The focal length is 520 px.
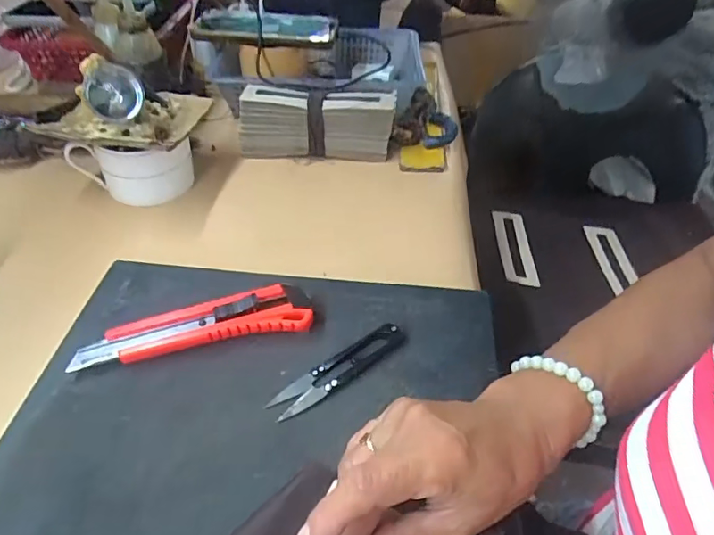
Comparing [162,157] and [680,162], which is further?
[680,162]

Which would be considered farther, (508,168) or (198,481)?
(508,168)

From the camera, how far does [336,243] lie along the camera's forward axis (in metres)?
0.578

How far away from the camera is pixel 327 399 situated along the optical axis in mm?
320

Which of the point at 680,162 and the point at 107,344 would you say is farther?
the point at 680,162

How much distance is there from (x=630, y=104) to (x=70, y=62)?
80.9 cm

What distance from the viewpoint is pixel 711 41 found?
52.15 inches

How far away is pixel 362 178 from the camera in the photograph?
0.549 metres

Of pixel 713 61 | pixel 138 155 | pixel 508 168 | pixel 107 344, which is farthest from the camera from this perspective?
pixel 713 61

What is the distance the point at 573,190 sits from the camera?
917 millimetres

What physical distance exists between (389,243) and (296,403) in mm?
302

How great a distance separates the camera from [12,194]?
1.595 feet

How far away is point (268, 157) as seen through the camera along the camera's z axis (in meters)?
0.566

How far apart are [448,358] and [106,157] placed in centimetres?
34.4

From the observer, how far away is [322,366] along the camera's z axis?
33.6 cm

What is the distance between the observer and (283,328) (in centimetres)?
34.7

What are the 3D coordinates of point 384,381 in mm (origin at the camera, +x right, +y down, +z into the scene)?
(17, 74, 334)

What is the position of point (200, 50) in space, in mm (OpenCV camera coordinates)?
(-198, -274, 650)

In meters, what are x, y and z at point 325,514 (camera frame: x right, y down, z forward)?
(-0.013, 0.103, 0.214)

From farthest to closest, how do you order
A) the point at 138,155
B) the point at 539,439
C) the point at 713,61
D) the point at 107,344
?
the point at 713,61, the point at 138,155, the point at 107,344, the point at 539,439

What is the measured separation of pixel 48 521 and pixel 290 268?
14.25 inches

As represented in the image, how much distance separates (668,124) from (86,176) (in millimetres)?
886

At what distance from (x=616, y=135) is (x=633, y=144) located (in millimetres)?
42
